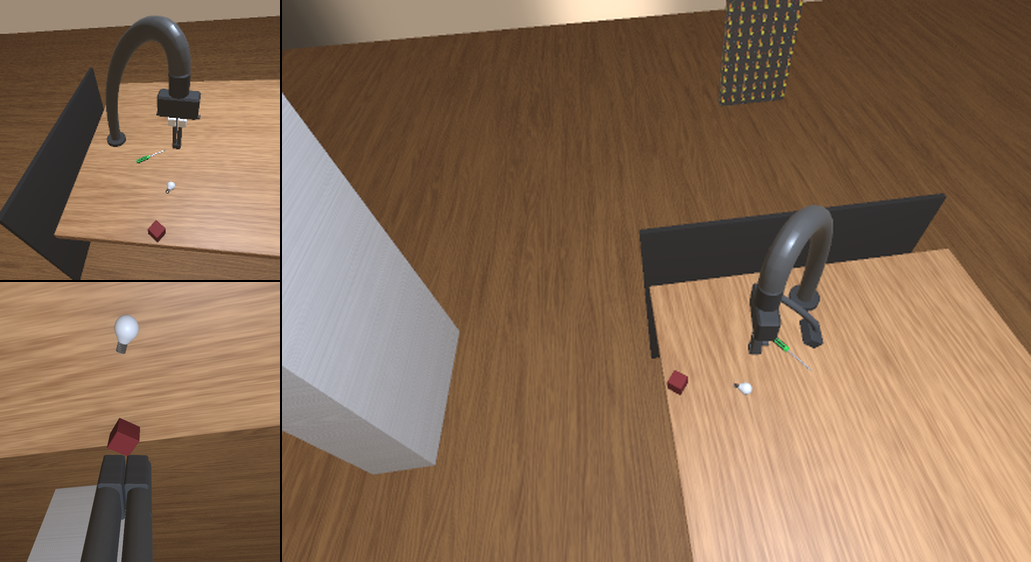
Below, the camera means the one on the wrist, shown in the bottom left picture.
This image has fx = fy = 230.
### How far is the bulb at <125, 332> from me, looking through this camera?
11 inches

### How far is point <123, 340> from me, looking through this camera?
12 inches

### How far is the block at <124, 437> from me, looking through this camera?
15 inches

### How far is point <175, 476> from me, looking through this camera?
60 inches

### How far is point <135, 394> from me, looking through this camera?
15 inches

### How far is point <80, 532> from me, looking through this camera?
52 inches

